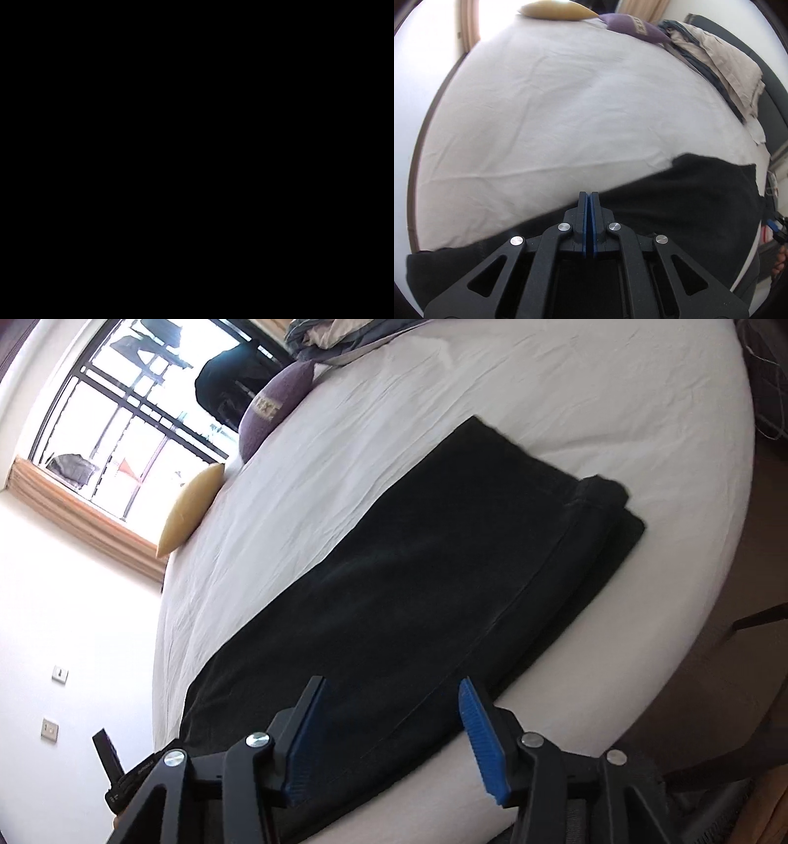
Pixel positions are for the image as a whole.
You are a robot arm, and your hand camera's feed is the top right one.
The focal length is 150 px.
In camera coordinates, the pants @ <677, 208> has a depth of 13.7 cm.
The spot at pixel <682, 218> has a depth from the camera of 13.3 cm.
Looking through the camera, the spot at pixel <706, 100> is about 41.7 cm away.
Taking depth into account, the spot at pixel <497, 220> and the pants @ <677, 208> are 17.9 cm apart.
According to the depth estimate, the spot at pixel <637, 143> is 19.8 cm from the camera.
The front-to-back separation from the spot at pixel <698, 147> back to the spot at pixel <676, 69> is 25.1 cm.
